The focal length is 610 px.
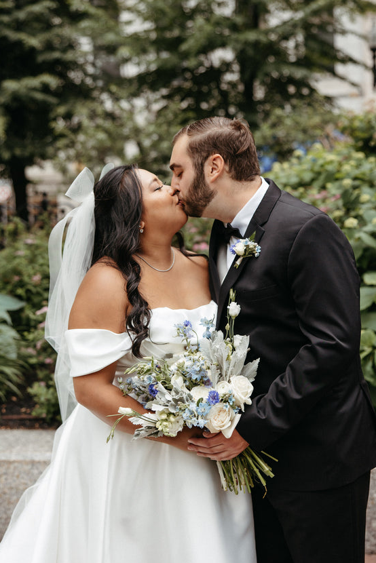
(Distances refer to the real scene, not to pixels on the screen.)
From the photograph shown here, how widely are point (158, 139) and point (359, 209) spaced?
26.0 feet

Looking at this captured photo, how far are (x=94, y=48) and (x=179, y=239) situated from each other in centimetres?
1236

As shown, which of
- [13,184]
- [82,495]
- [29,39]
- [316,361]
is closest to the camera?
[316,361]

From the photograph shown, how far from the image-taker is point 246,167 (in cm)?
262

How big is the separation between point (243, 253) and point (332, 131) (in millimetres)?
7222

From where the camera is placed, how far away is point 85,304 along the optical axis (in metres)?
2.61

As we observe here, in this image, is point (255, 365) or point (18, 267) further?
point (18, 267)

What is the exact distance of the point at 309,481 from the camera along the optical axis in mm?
2411

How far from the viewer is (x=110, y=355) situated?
257 centimetres

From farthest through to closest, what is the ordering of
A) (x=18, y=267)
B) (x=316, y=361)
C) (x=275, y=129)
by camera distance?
(x=275, y=129), (x=18, y=267), (x=316, y=361)

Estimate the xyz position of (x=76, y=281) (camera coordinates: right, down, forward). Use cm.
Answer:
(-54, 0, 299)

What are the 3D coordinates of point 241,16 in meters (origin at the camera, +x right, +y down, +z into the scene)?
(1.10, -5.45, 12.59)

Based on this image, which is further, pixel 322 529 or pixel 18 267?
pixel 18 267

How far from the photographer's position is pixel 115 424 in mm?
2418

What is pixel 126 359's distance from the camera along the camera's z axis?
2712mm

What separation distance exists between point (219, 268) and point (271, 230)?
0.55m

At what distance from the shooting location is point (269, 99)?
1383cm

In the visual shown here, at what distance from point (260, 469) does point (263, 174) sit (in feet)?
17.2

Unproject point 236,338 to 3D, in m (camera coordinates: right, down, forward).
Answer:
(0.19, 0.22, 2.35)

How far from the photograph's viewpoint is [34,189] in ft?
56.0

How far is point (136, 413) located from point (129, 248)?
0.79 m

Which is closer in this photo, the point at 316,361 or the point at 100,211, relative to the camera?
the point at 316,361

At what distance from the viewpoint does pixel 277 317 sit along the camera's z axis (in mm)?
2416
